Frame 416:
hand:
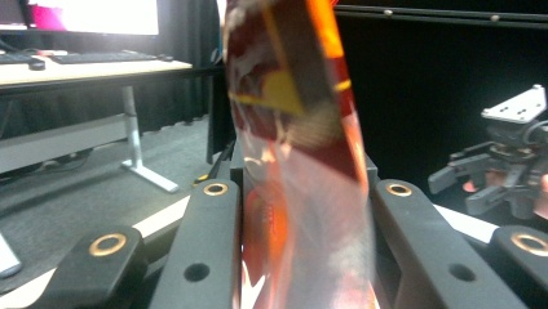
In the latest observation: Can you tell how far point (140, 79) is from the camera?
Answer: 1.09 m.
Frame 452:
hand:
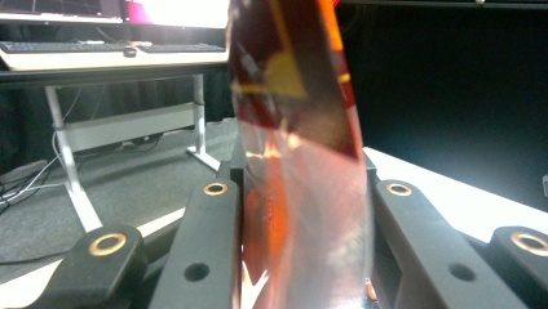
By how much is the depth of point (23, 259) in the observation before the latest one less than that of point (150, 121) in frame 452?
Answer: 0.52 m.
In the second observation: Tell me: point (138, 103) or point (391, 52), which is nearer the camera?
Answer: Point (391, 52).
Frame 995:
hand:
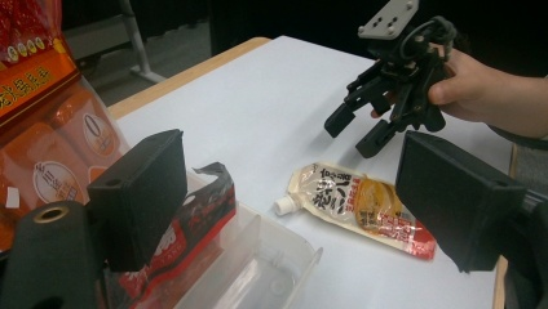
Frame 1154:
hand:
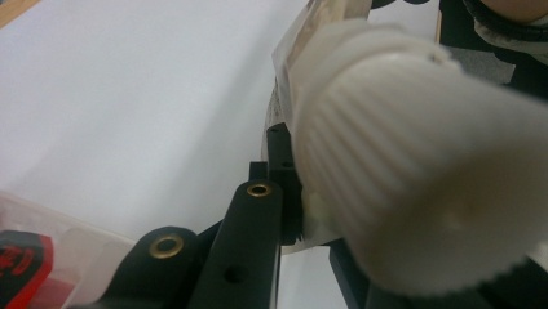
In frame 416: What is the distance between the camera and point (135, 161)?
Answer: 1.82 m.
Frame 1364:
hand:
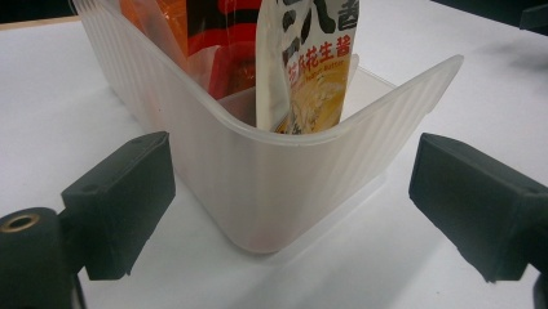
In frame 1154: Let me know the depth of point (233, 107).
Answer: 0.29 m.
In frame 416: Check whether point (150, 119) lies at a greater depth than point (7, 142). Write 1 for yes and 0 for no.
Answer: 1
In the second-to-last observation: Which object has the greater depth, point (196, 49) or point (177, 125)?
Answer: Point (196, 49).
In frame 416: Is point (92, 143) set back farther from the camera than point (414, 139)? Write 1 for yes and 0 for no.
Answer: 1
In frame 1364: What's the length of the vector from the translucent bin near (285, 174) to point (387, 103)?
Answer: 0.04 m.
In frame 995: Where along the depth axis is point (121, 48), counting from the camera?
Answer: 2.10 m.
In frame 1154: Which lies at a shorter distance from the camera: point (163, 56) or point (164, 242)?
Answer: Point (164, 242).
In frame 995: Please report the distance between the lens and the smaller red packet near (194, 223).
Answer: 0.17 m.
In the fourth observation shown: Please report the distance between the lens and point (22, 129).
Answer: 0.27 m.
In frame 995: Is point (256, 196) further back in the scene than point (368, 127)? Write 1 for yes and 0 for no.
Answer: 0
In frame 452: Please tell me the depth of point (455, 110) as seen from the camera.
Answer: 1.08 m.
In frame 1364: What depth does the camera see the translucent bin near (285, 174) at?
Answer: 0.09 m.
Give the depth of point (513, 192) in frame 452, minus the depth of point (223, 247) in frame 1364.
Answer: 0.85 m.
